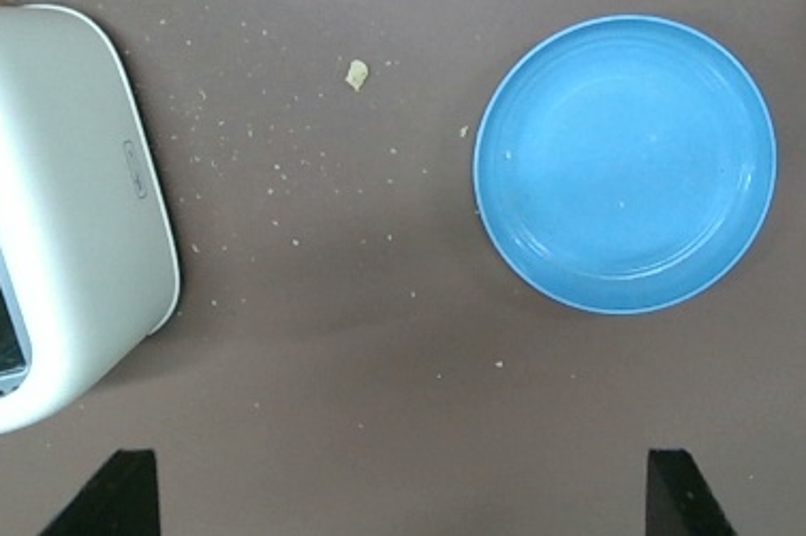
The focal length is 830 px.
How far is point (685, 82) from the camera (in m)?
0.548
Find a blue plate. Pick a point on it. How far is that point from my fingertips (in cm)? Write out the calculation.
Where the fingertips would meet: pixel (405, 467), depth ≈ 16.4 cm
Blue plate: pixel (625, 146), depth ≈ 55.7 cm
Ahead = object depth − fingertip depth = 55.7 − 16.4 = 39.3 cm
Right of the fingertips ≈ 12.3 cm
Down from the fingertips ≈ -6.8 cm
Distance = √(ahead² + right² + down²) = √(39.3² + 12.3² + (-6.8)²) = 41.7 cm
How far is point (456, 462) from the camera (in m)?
0.598
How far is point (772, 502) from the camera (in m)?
0.603
